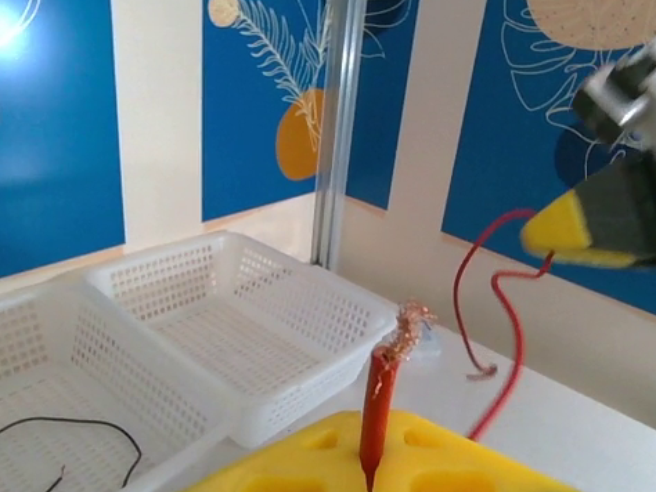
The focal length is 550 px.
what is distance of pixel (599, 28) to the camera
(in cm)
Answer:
Depth: 67.0 centimeters.
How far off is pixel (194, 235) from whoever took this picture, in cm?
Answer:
Pixel (194, 235) sits about 84.3 centimeters away.
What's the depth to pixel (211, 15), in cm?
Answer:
It's about 72.8 centimeters away.
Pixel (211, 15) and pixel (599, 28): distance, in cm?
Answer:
It comes to 50.7 centimeters.
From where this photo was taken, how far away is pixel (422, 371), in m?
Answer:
Roughly 0.758 meters.
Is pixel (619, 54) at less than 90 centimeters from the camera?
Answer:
Yes.
